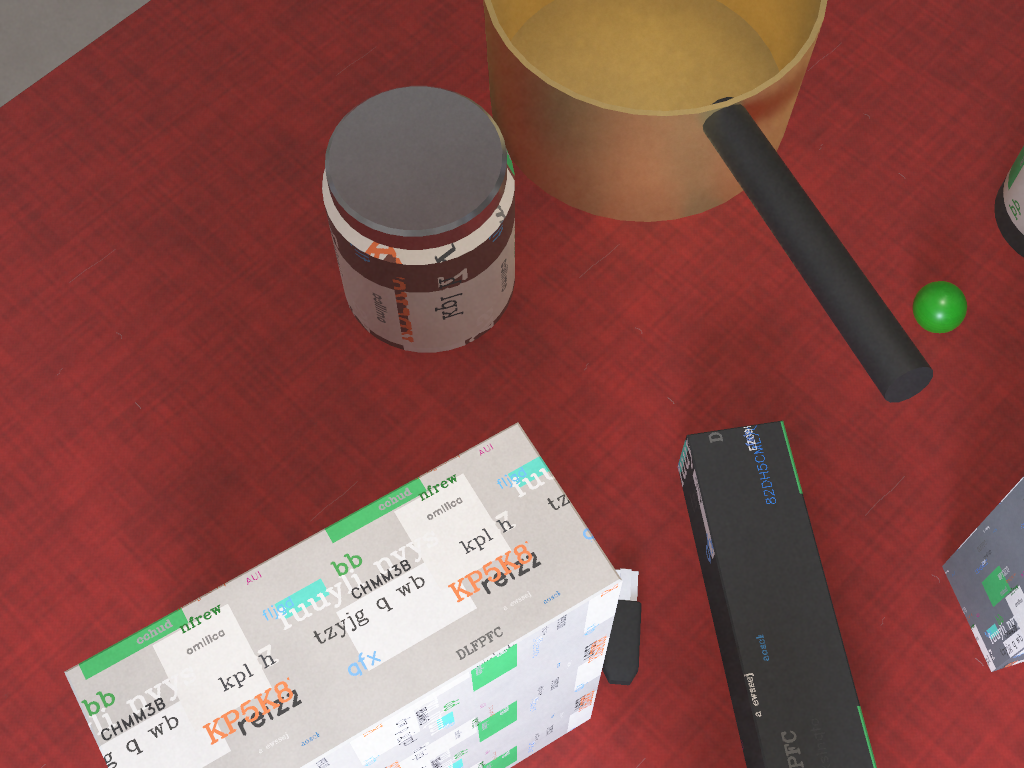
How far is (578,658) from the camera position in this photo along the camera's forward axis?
1.581 feet

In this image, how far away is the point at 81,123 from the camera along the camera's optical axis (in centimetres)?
74.6

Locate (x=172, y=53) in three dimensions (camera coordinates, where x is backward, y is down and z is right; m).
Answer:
(-0.767, -0.187, -0.192)

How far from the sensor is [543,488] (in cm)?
43.4

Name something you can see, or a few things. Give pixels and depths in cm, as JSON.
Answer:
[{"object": "ball", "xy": [939, 307], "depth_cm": 66.8}, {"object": "jar", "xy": [422, 217], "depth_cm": 58.8}]

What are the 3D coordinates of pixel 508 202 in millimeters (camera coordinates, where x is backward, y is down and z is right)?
(-613, -82, -2)

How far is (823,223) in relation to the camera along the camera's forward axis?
590mm

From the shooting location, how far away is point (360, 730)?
40.1 centimetres

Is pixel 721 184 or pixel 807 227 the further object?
pixel 721 184

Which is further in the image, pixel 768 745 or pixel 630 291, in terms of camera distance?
pixel 630 291

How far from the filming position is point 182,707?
40.4cm

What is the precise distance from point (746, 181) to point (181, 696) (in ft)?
1.14

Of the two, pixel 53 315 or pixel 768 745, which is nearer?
pixel 768 745

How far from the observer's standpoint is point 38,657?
0.62m

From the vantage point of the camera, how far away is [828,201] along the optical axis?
0.72 metres

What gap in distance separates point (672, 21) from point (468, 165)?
231mm

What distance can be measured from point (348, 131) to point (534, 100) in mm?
103

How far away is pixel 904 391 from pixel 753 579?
106 millimetres
